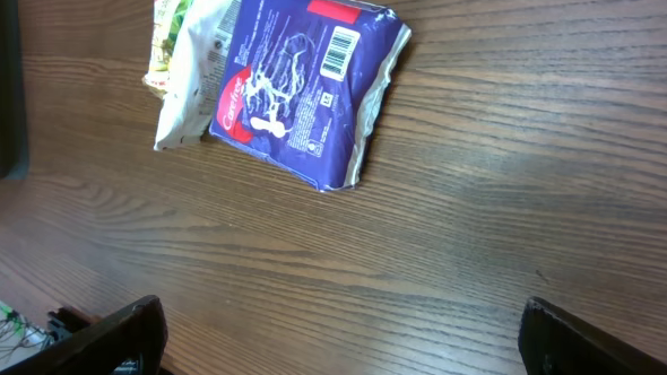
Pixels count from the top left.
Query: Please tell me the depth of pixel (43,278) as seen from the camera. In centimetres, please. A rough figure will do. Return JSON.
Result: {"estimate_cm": 58}
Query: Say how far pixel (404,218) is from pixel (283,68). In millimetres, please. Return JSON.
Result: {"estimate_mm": 145}
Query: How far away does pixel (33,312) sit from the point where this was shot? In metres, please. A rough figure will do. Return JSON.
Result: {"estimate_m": 0.61}
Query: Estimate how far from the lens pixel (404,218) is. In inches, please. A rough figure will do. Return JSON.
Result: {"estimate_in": 11}
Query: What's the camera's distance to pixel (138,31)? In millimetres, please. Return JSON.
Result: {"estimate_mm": 416}
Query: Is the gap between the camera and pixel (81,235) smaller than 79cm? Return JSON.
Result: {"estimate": true}
